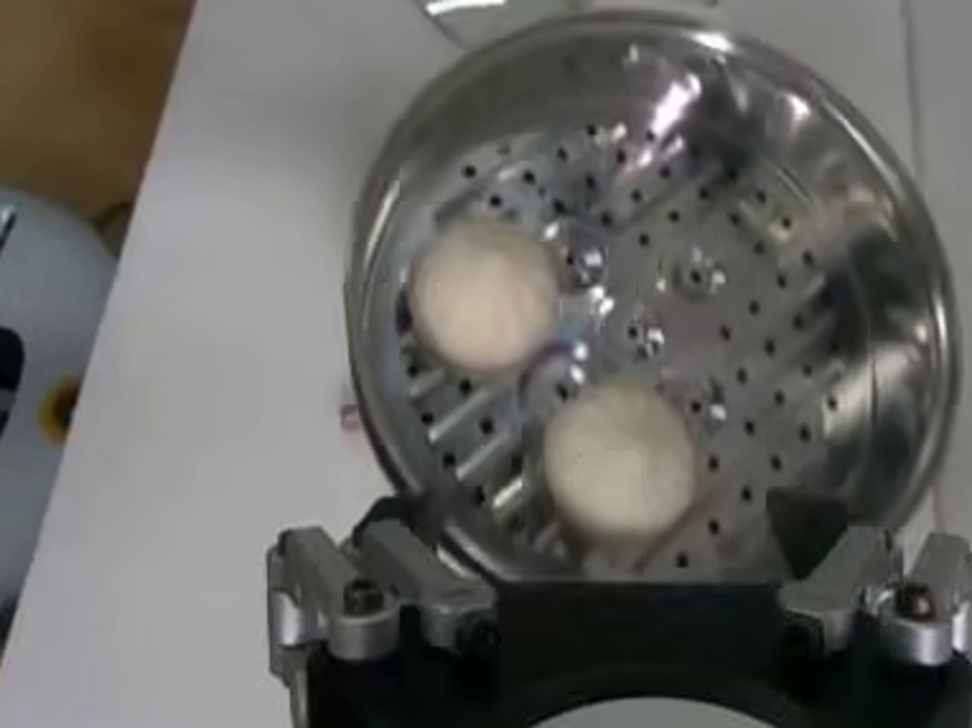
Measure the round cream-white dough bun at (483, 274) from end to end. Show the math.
Actual size: about 7.4 cm
Edge pixels: (483, 220), (483, 370)
Apparent size = 370 - 220 = 150 px
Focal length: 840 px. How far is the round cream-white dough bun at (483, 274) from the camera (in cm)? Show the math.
Depth = focal length * actual size / apparent size = 840 * 7.4 / 150 = 41.4 cm
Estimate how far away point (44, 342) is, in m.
1.037
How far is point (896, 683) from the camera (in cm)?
14.4
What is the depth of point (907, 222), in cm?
42.8
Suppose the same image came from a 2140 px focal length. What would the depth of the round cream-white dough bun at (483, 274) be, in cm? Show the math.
Depth = focal length * actual size / apparent size = 2140 * 7.4 / 150 = 105.6 cm
